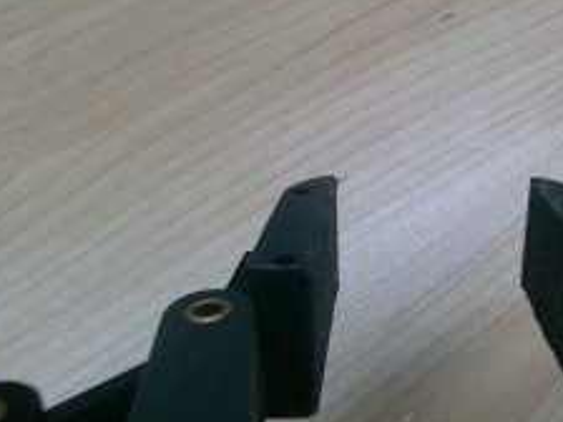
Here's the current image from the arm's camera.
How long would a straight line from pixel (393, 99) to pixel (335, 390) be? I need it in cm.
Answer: I'd say 9.7 cm.
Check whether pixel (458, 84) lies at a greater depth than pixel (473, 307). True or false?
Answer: True.
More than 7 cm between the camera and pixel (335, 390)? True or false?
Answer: True.
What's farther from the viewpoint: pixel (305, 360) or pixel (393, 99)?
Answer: Pixel (393, 99) is further away.
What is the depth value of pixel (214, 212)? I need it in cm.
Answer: About 16.5 cm from the camera.
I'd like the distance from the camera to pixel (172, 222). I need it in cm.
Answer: Estimated at 16.5 cm.
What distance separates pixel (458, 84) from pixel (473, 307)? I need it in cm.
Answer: It comes to 8.2 cm.
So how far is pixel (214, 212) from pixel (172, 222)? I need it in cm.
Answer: Best guess: 1.2 cm.
